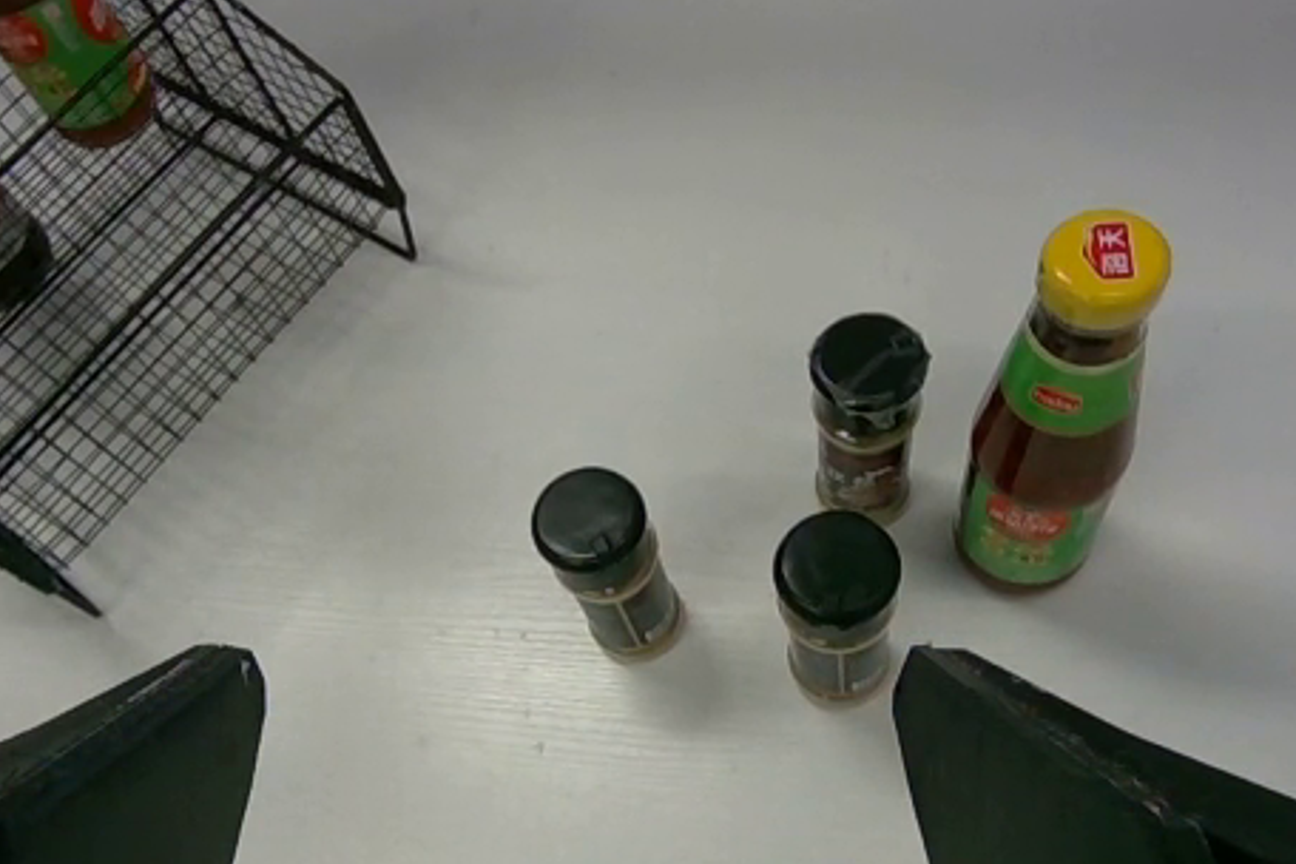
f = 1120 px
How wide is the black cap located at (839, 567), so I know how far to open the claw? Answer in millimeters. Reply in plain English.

40mm, roughly.

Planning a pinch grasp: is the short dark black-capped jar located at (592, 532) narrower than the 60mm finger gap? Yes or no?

yes

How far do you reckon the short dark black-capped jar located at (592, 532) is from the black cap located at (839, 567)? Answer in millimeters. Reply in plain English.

84mm

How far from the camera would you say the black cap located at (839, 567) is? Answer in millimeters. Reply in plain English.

364mm or so.

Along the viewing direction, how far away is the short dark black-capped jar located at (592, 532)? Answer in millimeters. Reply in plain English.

About 387mm from the camera.

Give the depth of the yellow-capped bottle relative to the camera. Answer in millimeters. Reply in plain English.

That's 337mm.

